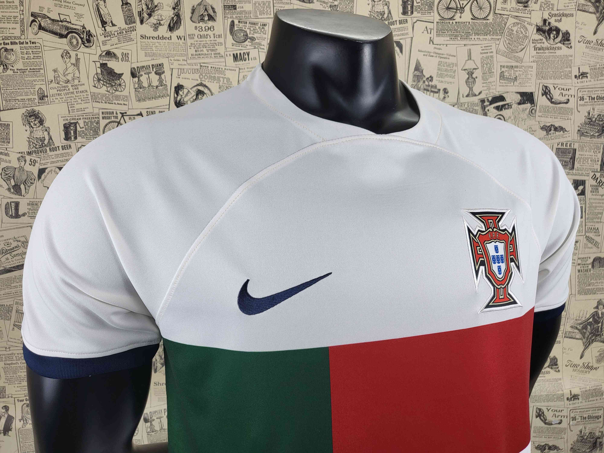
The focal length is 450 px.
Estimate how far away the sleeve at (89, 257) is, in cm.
36.1
